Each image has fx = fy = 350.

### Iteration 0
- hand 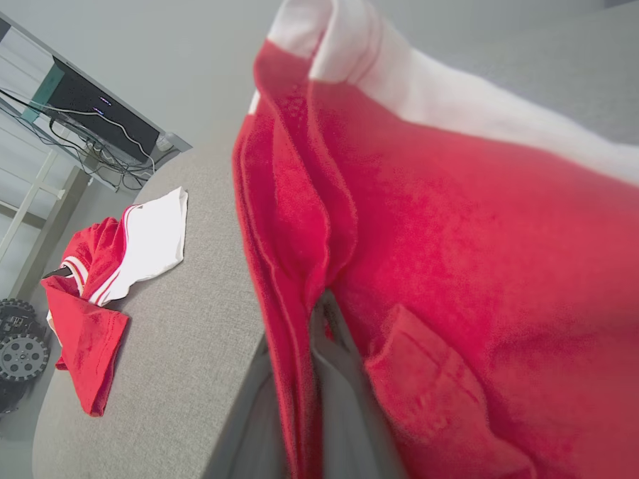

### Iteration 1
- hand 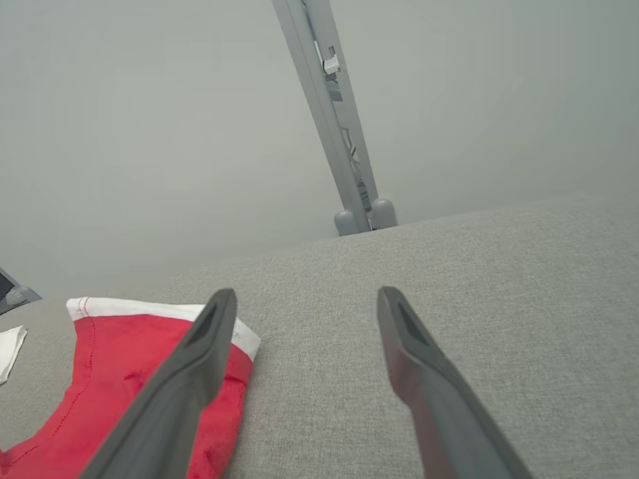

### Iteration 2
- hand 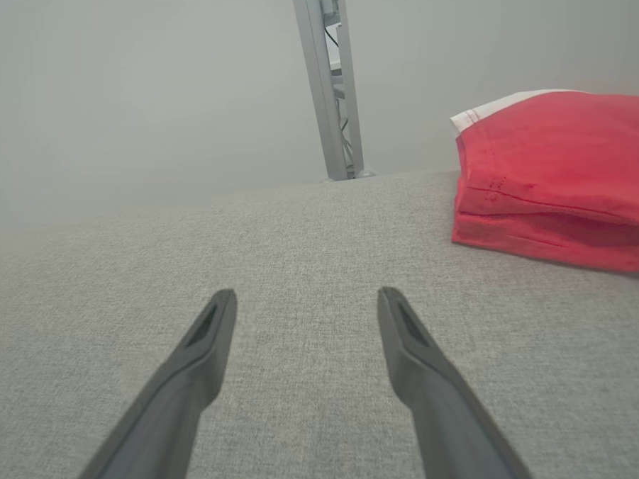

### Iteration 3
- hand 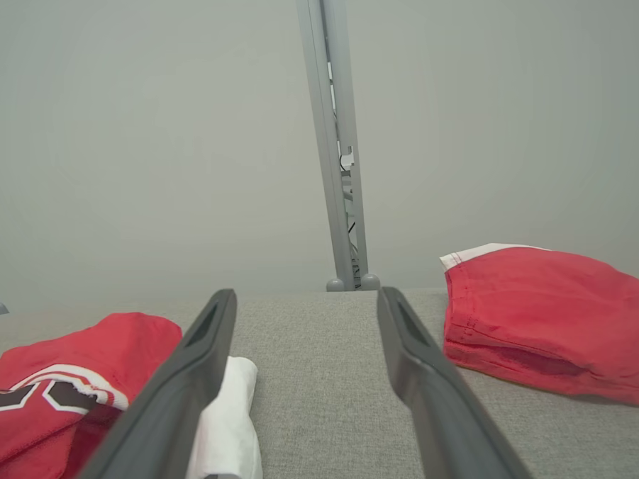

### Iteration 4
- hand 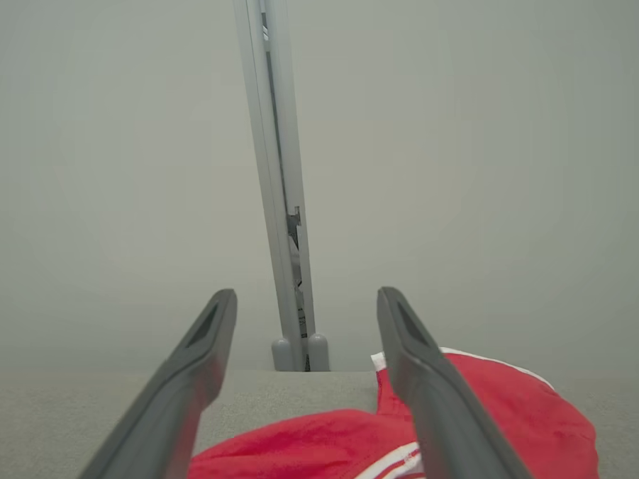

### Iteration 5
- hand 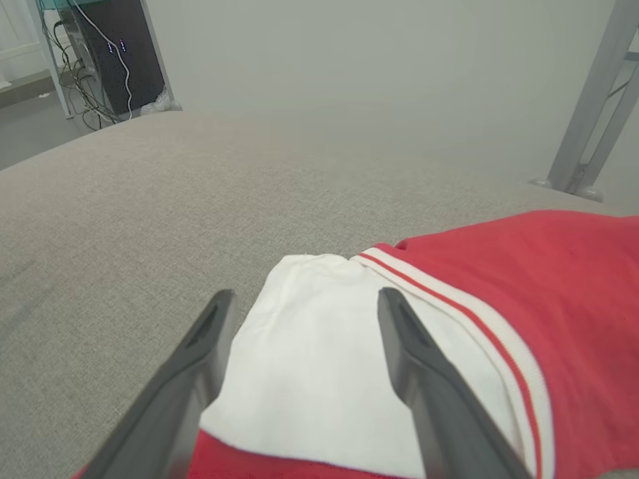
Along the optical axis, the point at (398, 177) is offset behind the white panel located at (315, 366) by 221mm.
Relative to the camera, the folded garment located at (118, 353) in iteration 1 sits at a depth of 240mm.
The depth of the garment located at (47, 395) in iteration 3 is 181mm.
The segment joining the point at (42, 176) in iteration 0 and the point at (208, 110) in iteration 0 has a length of 1490mm.
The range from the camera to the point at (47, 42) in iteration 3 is 614mm.
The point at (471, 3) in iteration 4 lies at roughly 480mm from the camera.
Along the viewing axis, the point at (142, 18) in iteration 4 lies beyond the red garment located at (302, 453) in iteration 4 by 287mm.
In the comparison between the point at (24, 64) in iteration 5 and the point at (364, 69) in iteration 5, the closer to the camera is the point at (364, 69) in iteration 5.
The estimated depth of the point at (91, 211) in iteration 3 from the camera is 748mm.
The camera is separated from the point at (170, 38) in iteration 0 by 637mm.
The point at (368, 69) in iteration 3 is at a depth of 584mm.
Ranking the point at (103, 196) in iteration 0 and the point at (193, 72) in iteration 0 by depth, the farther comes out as the point at (103, 196) in iteration 0.
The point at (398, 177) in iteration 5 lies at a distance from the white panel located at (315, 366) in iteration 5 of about 259mm.
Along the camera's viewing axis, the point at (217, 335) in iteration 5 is 85mm out.
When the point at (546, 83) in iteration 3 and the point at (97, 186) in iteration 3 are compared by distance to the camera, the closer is the point at (546, 83) in iteration 3.
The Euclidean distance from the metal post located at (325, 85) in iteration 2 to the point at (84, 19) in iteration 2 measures 400mm.
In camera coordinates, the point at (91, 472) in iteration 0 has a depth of 282mm.
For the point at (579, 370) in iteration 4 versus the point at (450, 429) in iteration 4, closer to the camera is the point at (450, 429) in iteration 4.
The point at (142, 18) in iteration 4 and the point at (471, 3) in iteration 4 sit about 480mm from each other.
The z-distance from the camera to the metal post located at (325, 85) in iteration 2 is 561mm.
